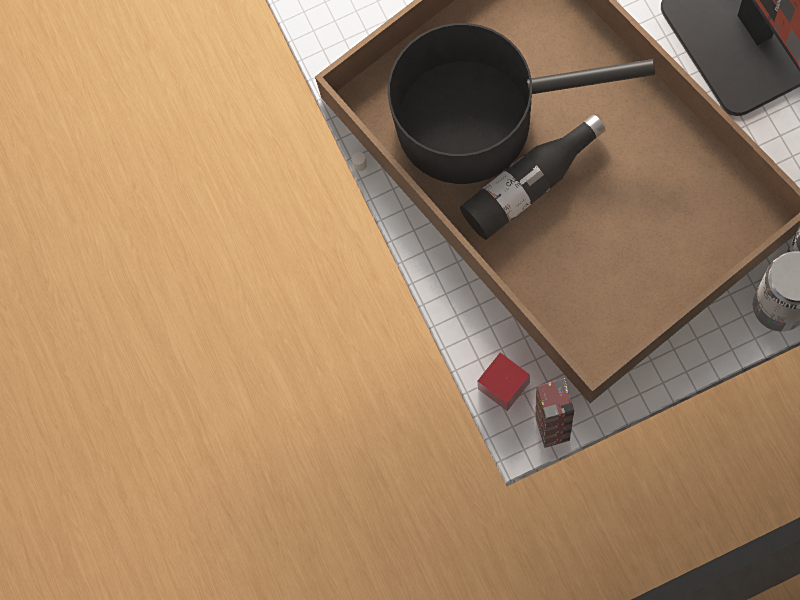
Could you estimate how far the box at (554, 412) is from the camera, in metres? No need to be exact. The range from the camera to the box at (554, 412) is 1.9 m.
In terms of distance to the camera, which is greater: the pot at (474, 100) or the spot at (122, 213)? Between the spot at (122, 213) and the pot at (474, 100), the one that lies farther from the camera is the spot at (122, 213).
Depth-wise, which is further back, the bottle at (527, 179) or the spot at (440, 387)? Comparing the bottle at (527, 179) with the spot at (440, 387), the object at greater depth is the spot at (440, 387).
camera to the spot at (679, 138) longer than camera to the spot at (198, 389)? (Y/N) N
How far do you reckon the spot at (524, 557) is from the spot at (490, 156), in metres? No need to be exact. Taking depth into account, the spot at (524, 557) and the spot at (490, 156) are 1.1 m apart.
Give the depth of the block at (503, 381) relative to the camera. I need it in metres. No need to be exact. The range from the camera to the block at (503, 381) is 2.0 m.
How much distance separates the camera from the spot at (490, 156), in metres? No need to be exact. Judging by eye, the spot at (490, 156) is 2.1 m from the camera.
